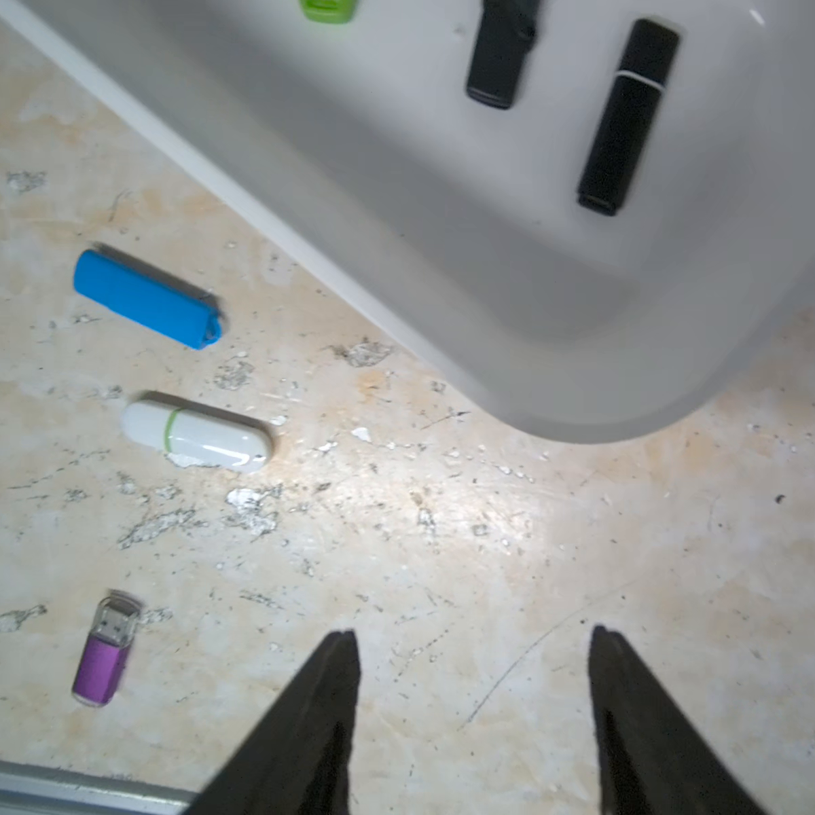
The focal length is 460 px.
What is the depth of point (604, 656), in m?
0.086
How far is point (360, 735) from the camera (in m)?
0.223
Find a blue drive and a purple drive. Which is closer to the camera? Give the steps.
Blue drive: pixel (170, 312), depth ~ 17.4 cm
Purple drive: pixel (112, 632), depth ~ 20.5 cm
Depths: 17.4 < 20.5
Closer: blue drive
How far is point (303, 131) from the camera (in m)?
0.166
